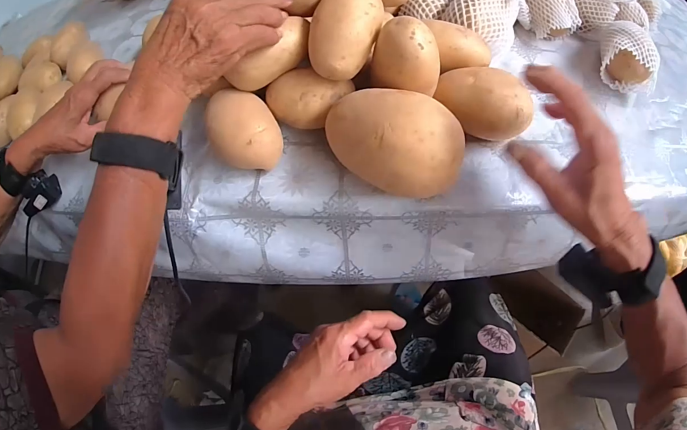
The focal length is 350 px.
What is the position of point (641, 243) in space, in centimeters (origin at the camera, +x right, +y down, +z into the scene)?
(21.9, 2.8, 18.9)

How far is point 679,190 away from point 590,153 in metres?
0.287

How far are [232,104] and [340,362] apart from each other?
252mm

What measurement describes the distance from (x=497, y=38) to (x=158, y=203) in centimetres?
40.5

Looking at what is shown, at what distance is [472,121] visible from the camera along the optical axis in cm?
29.8

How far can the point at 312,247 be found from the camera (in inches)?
13.86

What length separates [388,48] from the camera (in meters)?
0.273

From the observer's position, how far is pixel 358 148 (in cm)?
27.5

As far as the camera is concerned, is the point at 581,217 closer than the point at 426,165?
Yes

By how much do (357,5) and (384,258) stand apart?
24.9 cm

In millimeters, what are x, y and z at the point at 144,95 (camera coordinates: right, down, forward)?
(-146, -81, 211)

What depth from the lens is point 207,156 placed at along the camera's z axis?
358 millimetres

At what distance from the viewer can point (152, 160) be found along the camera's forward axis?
8.62 inches

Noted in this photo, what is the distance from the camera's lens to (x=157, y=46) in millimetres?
214

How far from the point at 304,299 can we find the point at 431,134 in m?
0.875

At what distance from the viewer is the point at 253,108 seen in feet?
1.010

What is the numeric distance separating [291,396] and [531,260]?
0.292 m

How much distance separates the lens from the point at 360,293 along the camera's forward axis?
1.001 metres

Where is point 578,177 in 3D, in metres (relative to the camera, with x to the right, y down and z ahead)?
(0.157, -0.022, 0.194)
